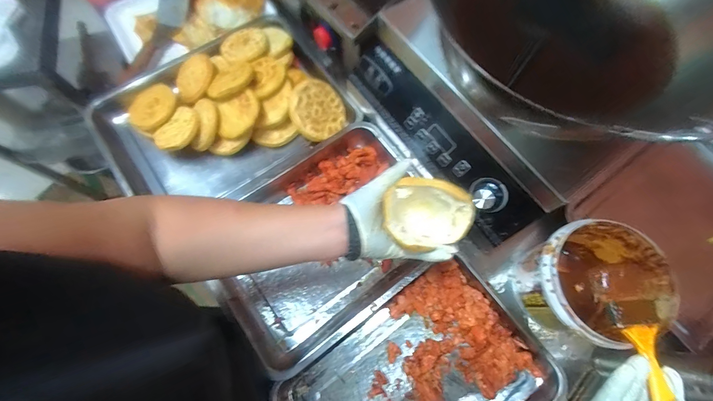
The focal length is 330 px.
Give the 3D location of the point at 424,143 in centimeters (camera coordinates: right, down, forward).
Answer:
(11.6, -9.7, 56.6)

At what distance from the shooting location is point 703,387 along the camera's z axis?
39.6 cm

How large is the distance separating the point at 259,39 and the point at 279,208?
20.15 inches

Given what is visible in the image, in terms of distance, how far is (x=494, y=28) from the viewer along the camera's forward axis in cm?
74.4

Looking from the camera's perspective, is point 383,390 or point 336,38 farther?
point 336,38

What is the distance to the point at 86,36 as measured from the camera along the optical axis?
49.81 inches

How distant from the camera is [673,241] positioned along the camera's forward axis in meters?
0.638

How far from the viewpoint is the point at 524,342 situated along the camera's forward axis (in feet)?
1.812

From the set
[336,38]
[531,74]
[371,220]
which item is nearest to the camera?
[371,220]

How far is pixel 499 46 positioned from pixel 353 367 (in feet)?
2.479

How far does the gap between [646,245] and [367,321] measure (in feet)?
1.435

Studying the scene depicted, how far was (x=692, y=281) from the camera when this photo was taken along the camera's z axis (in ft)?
2.000

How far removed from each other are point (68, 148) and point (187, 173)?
85.0 cm

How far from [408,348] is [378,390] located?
8.0 centimetres

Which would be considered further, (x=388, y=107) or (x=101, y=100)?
(x=101, y=100)

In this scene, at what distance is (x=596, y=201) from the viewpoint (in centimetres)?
64.1

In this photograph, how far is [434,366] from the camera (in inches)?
21.21

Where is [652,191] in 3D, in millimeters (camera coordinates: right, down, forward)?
(597, -19, 669)

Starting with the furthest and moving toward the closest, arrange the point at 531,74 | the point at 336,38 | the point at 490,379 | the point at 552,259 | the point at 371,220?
the point at 531,74
the point at 336,38
the point at 490,379
the point at 552,259
the point at 371,220

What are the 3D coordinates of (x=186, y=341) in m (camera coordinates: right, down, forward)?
(-0.138, 0.114, 0.269)

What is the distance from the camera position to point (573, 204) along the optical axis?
61.9 centimetres

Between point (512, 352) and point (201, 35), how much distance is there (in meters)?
0.918

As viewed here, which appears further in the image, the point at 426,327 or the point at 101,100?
the point at 101,100
